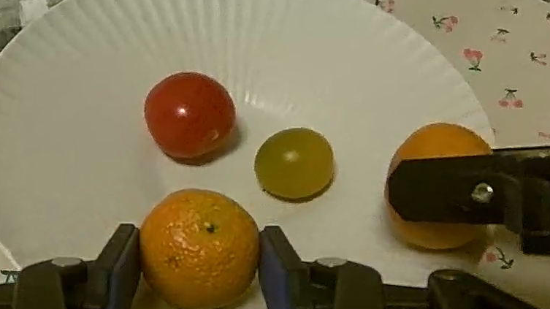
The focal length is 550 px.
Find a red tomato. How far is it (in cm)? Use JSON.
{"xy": [189, 111], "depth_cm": 21.7}
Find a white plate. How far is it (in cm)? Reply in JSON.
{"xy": [63, 154], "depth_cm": 20.7}
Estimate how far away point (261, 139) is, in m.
0.245
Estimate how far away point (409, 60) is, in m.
0.246
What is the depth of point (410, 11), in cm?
30.4
